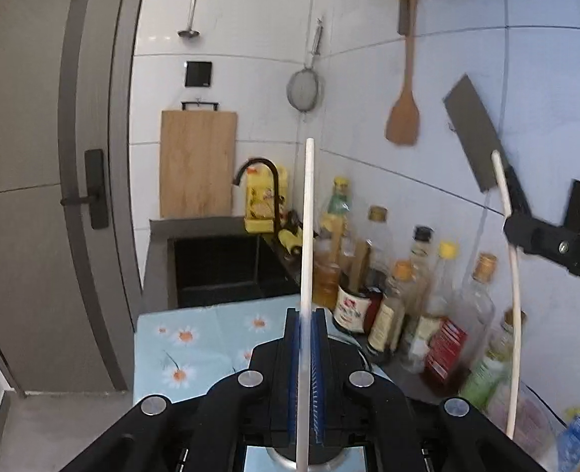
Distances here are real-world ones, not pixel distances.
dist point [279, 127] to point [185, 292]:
65.7cm
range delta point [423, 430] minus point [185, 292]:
-94.7cm
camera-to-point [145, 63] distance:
80.8cm
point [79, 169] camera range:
85.9cm
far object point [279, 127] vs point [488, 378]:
Point [279, 127]
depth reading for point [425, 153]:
52.8cm
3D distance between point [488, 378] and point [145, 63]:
116.3cm
